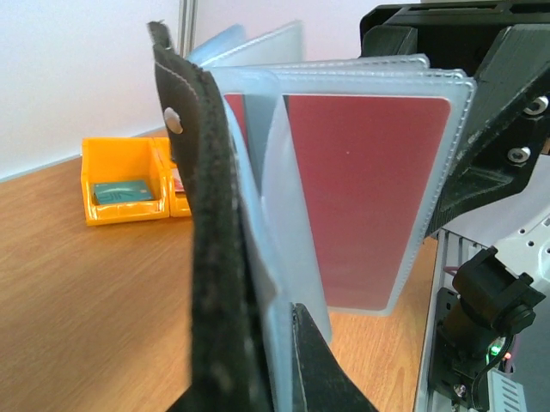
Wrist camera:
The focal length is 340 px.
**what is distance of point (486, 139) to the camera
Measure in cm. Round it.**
11 cm

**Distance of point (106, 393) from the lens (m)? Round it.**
0.33 m

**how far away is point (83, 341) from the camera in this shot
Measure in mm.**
372 mm

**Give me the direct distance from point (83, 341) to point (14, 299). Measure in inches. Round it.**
4 in

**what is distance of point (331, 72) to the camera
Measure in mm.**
76 mm

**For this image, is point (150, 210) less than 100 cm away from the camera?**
Yes

